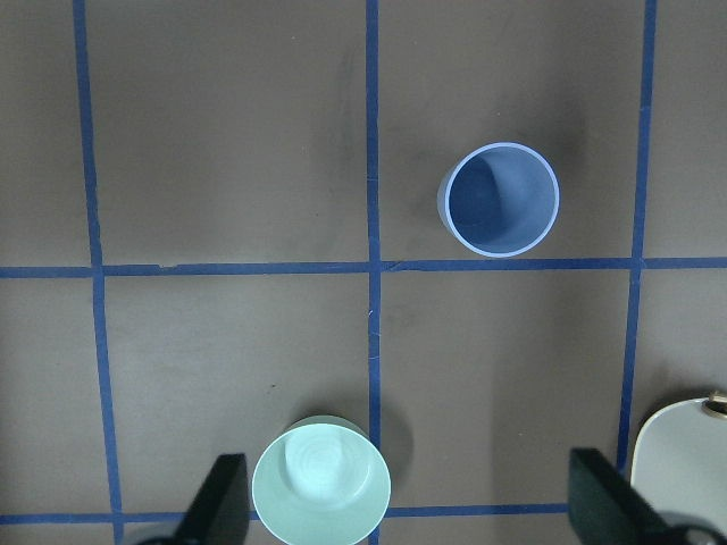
Relative to where the hand is now, is the mint-green bowl at pixel 320,496 left or right? Tell me briefly.
Left!
Along the gripper's forward direction, how far do the fingertips have left to the mint-green bowl at pixel 320,496? Tell me briefly.
The mint-green bowl at pixel 320,496 is 0.319 m ahead.
Identify whether the end effector should move up or down in the wrist image to point at the mint-green bowl at pixel 320,496. Tell me briefly.
Down, as the camera sees it.
